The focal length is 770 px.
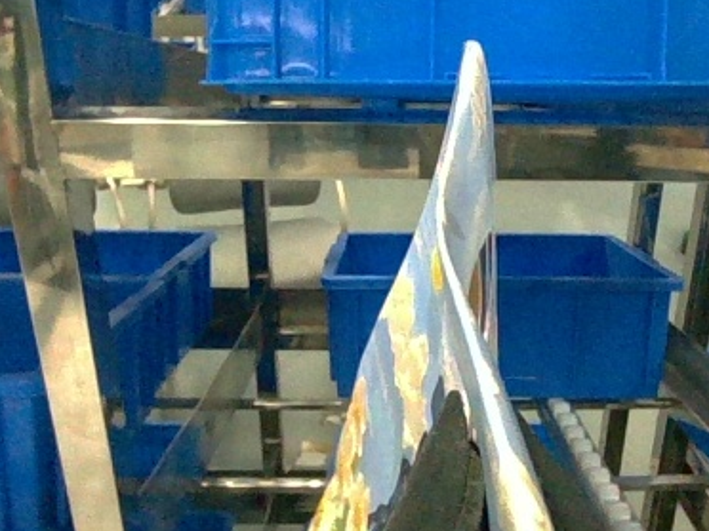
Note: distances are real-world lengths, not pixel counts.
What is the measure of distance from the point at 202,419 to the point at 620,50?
64.5cm

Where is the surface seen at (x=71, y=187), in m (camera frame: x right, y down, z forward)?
(-0.179, -0.050, 0.497)

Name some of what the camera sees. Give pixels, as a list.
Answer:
- flower gift bag (441,396)

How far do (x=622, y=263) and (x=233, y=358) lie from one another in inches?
24.18

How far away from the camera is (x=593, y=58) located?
439 millimetres

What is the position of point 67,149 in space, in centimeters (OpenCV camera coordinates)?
(-17.4, -7.2, 47.5)

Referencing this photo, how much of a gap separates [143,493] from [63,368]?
19.5 centimetres

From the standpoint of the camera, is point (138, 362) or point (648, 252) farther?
point (648, 252)

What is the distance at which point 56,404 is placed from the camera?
553 millimetres

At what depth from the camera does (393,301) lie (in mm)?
151

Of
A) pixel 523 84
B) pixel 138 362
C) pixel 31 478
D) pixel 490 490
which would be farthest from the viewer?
pixel 138 362

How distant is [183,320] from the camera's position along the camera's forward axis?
1148 mm

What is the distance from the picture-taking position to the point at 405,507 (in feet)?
0.250

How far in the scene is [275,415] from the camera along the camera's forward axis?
1415 millimetres

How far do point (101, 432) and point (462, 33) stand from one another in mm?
373

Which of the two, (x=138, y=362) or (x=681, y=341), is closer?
(x=138, y=362)

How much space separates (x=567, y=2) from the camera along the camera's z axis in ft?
1.419

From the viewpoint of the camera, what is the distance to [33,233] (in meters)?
0.499
